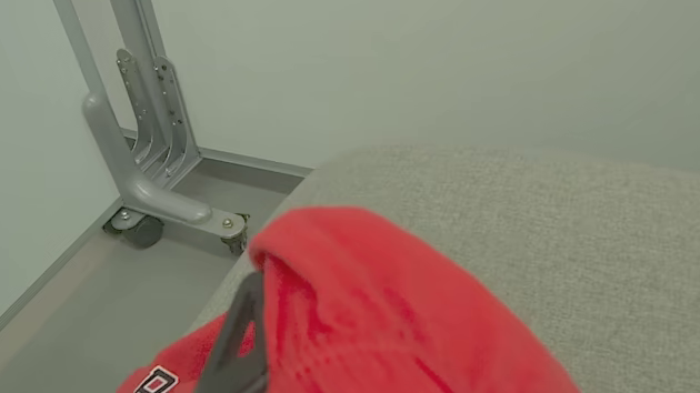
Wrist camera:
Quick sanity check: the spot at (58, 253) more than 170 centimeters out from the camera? no
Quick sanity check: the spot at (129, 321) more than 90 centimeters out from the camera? no
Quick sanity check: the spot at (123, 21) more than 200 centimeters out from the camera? no
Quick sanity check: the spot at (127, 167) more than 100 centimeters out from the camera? no
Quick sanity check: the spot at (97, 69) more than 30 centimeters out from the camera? yes
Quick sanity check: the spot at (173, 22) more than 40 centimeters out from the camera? yes
